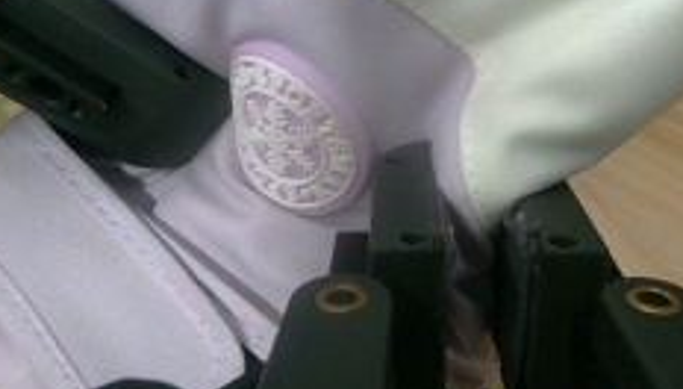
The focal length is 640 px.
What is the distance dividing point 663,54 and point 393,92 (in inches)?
1.40

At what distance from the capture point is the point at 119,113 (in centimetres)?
9.2

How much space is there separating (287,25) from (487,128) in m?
0.030

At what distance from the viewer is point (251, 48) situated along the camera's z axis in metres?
0.088

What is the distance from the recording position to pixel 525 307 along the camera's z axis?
0.259 ft

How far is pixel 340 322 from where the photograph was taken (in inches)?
2.56

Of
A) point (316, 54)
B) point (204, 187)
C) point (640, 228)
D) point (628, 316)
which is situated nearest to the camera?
point (628, 316)

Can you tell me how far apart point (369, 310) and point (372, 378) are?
10mm

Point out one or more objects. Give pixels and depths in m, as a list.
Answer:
- round badge (295, 128): 0.093 m

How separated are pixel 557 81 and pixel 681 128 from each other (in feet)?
0.784

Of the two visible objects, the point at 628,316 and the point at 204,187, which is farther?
the point at 204,187

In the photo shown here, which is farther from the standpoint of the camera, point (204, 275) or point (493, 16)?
point (204, 275)

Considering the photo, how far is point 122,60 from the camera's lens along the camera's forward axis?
87 mm

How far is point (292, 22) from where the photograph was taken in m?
0.085

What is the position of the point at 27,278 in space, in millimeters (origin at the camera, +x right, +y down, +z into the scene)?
(-47, 13, 101)

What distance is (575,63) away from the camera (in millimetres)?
78

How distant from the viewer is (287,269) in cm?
10.5

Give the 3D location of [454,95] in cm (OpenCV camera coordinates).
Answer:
(1.6, -1.4, 8.8)
